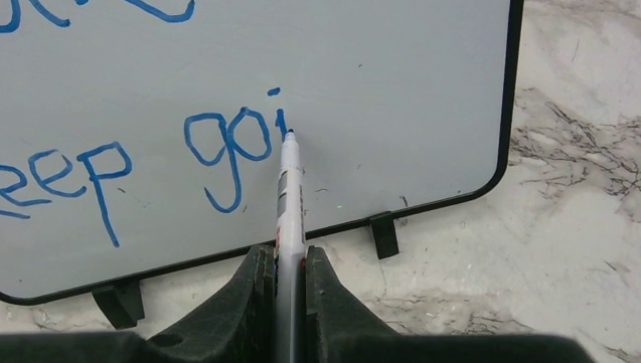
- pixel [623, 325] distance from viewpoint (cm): 25.1
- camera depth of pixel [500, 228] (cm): 27.3
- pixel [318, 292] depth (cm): 9.9
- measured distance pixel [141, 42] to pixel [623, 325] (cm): 29.4
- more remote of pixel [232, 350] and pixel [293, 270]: pixel [293, 270]
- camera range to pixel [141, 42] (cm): 17.5
